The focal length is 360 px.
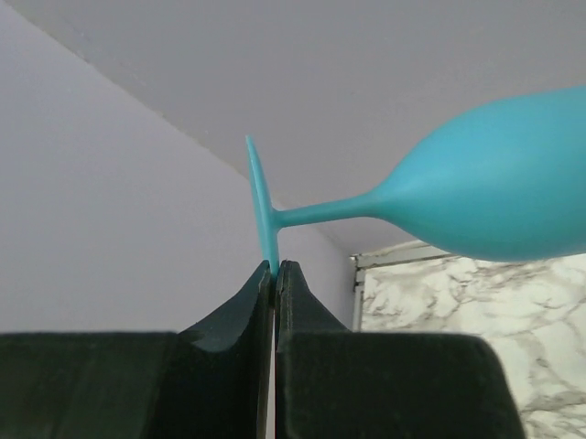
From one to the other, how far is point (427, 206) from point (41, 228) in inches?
12.84

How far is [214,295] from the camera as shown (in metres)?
0.442

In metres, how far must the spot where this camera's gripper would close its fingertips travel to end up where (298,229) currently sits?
0.451

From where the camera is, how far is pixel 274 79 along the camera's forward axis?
14.91 inches

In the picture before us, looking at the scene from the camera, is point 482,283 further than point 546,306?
Yes

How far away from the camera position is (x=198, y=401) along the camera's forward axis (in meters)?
0.041

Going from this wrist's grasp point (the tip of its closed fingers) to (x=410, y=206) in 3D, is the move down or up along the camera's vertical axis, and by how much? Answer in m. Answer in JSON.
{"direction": "up", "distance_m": 0.026}

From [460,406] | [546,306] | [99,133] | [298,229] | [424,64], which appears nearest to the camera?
[460,406]

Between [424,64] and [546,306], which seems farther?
[546,306]

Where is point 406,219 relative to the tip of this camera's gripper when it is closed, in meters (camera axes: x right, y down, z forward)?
(0.054, -0.021, 0.003)

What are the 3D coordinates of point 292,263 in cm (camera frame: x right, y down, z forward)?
(-0.1, 1.5, 14.0)

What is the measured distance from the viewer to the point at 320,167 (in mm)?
496

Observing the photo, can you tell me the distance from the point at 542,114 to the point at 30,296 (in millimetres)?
371

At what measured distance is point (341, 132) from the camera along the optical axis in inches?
16.96

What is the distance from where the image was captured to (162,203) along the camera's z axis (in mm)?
413

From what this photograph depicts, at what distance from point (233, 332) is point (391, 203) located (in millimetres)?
99

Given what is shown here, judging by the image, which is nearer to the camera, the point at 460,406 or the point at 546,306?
the point at 460,406

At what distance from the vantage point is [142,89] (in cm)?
40.6

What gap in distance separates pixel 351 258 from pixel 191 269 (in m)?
0.361

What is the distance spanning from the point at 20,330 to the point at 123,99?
25.6 centimetres

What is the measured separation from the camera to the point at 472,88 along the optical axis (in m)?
0.353

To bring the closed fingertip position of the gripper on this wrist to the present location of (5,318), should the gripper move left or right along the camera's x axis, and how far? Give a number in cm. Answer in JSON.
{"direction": "left", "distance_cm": 22.4}

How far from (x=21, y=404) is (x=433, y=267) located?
0.595 m

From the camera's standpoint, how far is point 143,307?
37.1 centimetres

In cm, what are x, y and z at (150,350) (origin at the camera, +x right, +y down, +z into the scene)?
(-1.3, 1.2, 3.3)

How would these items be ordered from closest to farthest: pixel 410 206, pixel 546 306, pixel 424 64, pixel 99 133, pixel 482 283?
pixel 410 206
pixel 424 64
pixel 99 133
pixel 546 306
pixel 482 283

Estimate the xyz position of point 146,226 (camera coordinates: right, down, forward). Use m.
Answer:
(-0.164, 0.002, 0.392)
